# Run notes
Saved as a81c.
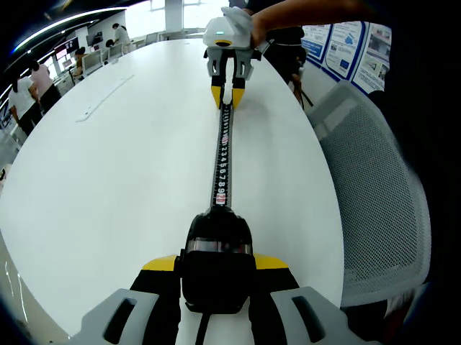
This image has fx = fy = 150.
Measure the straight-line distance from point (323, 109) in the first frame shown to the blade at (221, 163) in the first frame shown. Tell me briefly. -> roughly 31.6 cm
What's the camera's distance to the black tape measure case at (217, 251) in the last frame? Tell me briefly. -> The black tape measure case at (217, 251) in the last frame sits about 7.9 cm away.
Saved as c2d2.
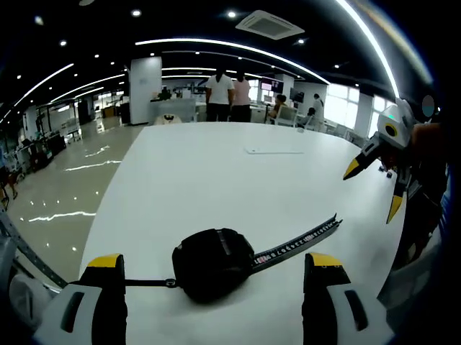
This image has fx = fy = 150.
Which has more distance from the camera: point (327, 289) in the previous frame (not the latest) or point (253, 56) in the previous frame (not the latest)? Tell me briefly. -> The more distant is point (253, 56) in the previous frame (not the latest).
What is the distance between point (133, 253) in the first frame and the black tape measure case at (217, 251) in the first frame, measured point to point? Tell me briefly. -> Estimated: 12.7 cm.
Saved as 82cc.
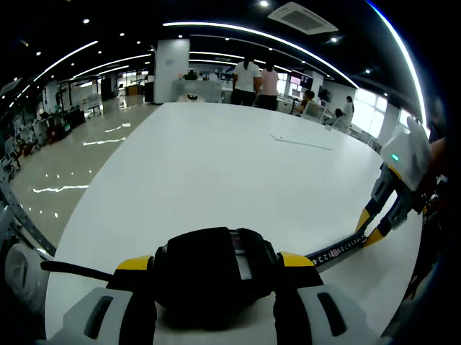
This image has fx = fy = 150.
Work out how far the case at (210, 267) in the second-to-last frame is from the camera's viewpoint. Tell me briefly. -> It's roughly 11.7 cm from the lens.
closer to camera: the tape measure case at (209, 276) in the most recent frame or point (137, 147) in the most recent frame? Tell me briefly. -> The tape measure case at (209, 276) in the most recent frame is nearer the lens.
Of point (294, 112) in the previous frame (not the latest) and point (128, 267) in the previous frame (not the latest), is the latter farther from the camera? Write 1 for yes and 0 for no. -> 0
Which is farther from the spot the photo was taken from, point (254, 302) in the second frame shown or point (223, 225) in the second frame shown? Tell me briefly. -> The farther one is point (223, 225) in the second frame shown.
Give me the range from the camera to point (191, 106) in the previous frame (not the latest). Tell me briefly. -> I'd estimate 248.9 cm.
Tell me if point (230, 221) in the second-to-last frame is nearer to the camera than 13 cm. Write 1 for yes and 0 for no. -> 0
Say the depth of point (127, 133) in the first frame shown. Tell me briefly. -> 23.7 cm from the camera.
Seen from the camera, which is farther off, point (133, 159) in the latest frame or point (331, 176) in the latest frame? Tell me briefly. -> Point (331, 176) in the latest frame lies farther out.
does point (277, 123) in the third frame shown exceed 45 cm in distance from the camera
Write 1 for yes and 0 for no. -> 1
